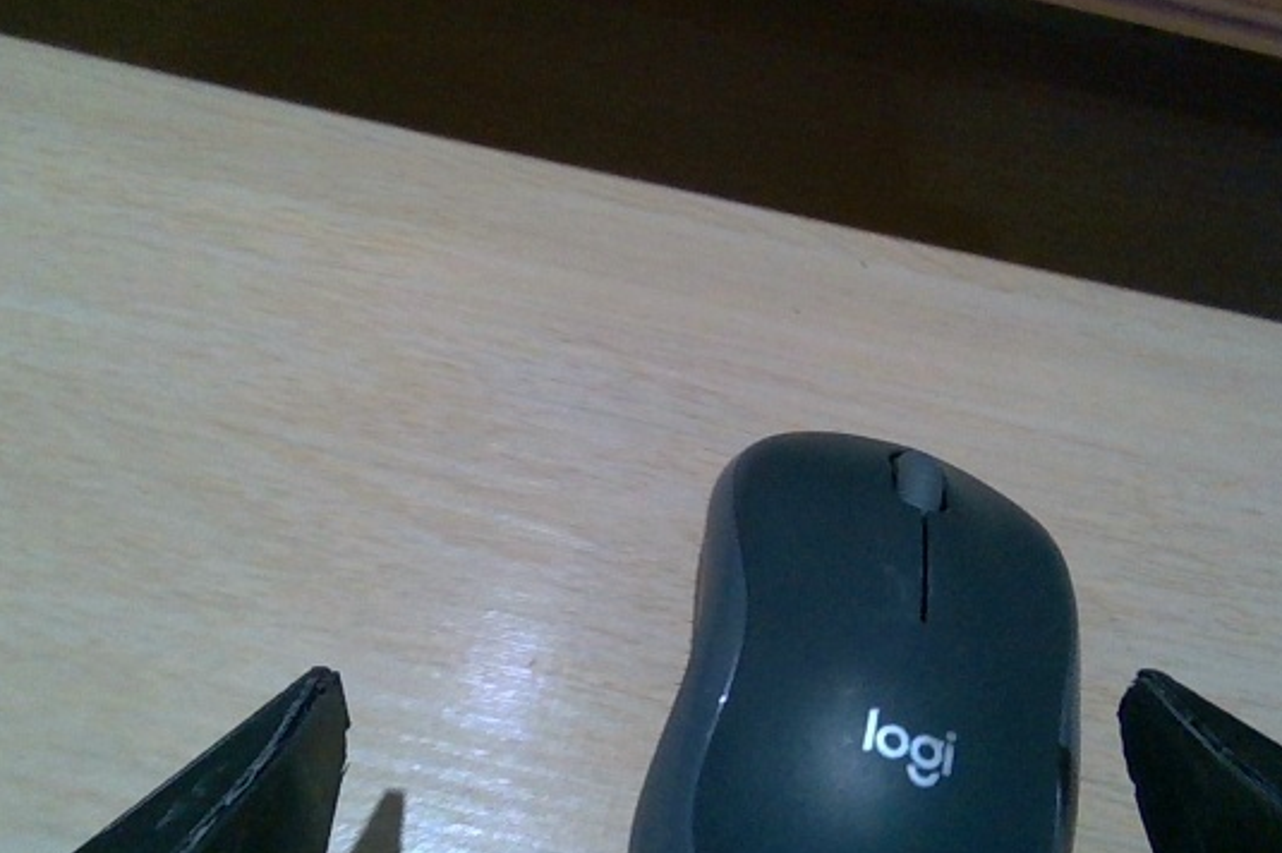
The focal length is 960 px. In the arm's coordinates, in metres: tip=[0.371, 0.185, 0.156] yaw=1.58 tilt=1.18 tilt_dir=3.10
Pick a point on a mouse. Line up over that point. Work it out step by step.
Mouse: at (866, 748)
Where the gripper would land: (700, 754)
Error right in the image ≈ 0.017 m
Error up in the image ≈ 0.000 m
Image right, in the arm's axes = (cos(yaw), sin(yaw)) = (cos(1.58), sin(1.58)) = (-0.009, 1.000)
Image up, in the arm's axes = (-sin(yaw), cos(yaw)) = (-1.000, -0.009)
Move = error right * image right + error up * image up = 0.017 * (-0.009, 1.000) + 0.000 * (-1.000, -0.009) = (0.000, 0.017) m
New position = tip + move = (0.371, 0.185) + (0.000, 0.017) = (0.371, 0.202) m
Length of the move = sqrt(0.000^2 + 0.017^2) = 0.017 m
Lined up before moving (within 0.02 m)? 0.017 < 0.02, so yes
